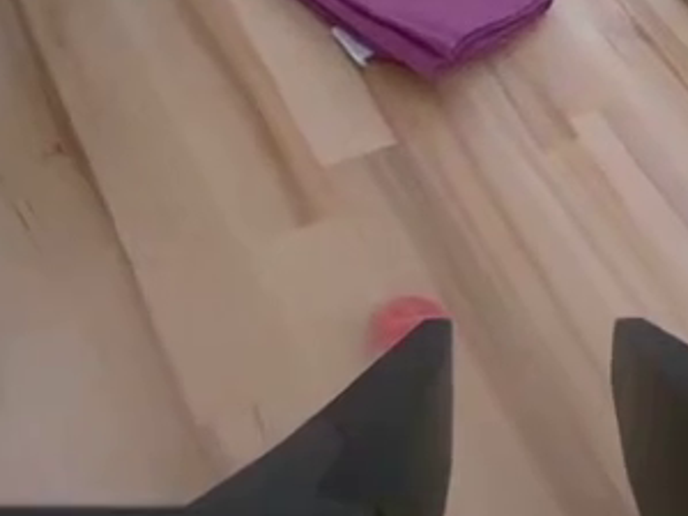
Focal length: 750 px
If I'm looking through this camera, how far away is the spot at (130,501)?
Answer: about 28.3 centimetres
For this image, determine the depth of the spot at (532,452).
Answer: about 30.6 centimetres
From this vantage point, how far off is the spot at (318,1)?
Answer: about 39.1 centimetres
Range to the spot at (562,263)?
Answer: about 35.0 centimetres
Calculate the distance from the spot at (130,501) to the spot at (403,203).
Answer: about 16.6 centimetres
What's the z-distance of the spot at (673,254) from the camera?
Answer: about 36.0 centimetres
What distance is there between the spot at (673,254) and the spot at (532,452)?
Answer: about 13.3 centimetres
